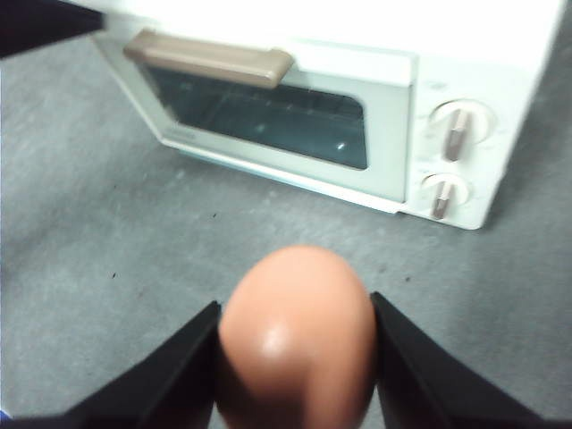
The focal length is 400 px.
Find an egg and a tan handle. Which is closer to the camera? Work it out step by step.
Egg: at (297, 362), depth ≈ 8.5 cm
Tan handle: at (263, 69), depth ≈ 26.2 cm
Compare the depths: 8.5 < 26.2
Closer to the camera: egg
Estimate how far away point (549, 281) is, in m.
0.343
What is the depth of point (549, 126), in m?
0.422
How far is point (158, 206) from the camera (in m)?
0.469
